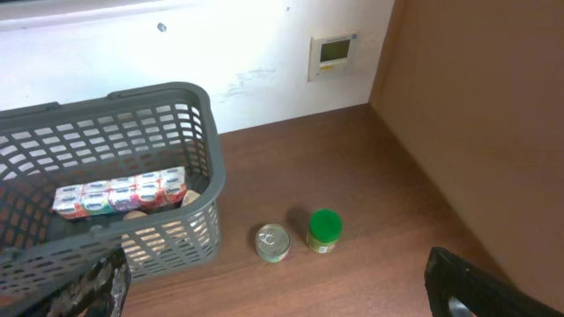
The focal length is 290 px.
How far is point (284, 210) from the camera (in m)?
0.690
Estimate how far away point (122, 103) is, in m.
0.533
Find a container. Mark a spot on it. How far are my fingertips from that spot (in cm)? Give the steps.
Where the fingertips would meet: pixel (278, 262), depth ≈ 9.5 cm
Container: pixel (326, 223), depth ≈ 57.9 cm
Forward = object depth - fingertip depth = 57.9 - 9.5 = 48.4 cm
Right of the fingertips ≈ 9.5 cm
Down from the fingertips ≈ 9.8 cm
Total distance = √(forward² + right² + down²) = √(48.4² + 9.5² + 9.8²) = 50.3 cm
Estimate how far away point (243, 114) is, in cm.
82.6
